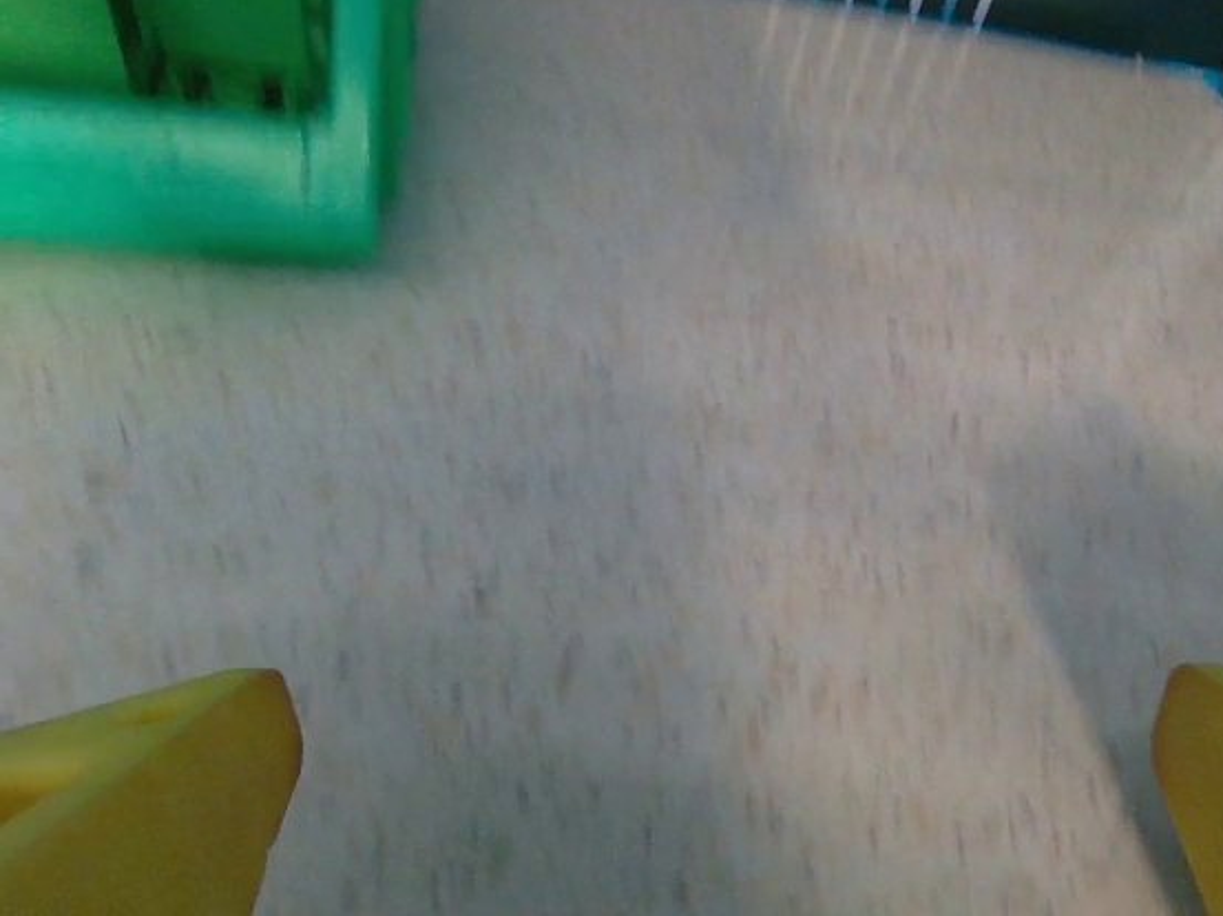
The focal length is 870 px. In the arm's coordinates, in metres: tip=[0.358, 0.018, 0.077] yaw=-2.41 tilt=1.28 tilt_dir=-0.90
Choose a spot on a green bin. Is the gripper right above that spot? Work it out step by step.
Green bin: at (211, 186)
Where the gripper would land: (641, 908)
Error right in the image ~ -0.109 m
Error up in the image ~ 0.127 m
Image right, in the arm's axes = (cos(yaw), sin(yaw)) = (cos(-2.41), sin(-2.41)) = (-0.744, -0.668)
Image up, in the arm's axes = (-sin(yaw), cos(yaw)) = (0.668, -0.744)
Move = error right * image right + error up * image up = -0.109 * (-0.744, -0.668) + 0.127 * (0.668, -0.744) = (0.166, -0.022) m
Target = tip + move = (0.358, 0.018) + (0.166, -0.022) = (0.524, -0.004) m
Length of the move = sqrt(0.166**2 + (-0.022)**2) = 0.167 m
Lined up (within 0.02 m)? 0.167 >= 0.02, so no
